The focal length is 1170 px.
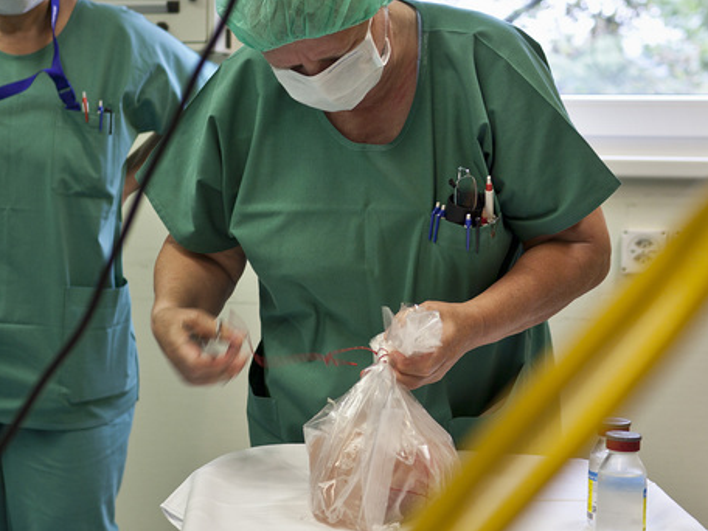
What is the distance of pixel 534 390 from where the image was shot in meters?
0.44

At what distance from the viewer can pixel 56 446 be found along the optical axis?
2.31 m

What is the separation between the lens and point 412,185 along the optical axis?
1.66 meters

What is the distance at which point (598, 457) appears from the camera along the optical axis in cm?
150

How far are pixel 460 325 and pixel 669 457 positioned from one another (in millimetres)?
1304

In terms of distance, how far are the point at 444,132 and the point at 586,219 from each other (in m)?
0.25

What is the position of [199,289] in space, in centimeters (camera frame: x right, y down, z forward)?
(-24, 4, 182)

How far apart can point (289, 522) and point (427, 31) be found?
733 mm

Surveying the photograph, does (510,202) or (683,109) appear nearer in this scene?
(510,202)

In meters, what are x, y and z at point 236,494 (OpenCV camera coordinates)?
(-0.15, 0.30, 1.52)

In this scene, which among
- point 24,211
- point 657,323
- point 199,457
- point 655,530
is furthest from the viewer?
point 199,457

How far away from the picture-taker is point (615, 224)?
8.62 feet

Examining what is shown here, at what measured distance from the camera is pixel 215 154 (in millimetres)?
1751

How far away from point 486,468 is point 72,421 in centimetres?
198

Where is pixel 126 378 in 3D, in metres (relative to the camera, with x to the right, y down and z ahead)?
(-0.47, 0.23, 2.42)

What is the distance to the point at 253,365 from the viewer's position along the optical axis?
71.0 inches

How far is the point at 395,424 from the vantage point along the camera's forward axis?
4.75 ft

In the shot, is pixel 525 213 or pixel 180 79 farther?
pixel 180 79

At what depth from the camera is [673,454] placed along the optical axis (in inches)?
104

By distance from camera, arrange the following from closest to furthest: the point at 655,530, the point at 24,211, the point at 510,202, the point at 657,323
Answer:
the point at 657,323
the point at 655,530
the point at 510,202
the point at 24,211

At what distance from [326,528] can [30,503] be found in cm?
110

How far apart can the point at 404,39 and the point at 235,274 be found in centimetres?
48

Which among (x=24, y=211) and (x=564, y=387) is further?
(x=24, y=211)
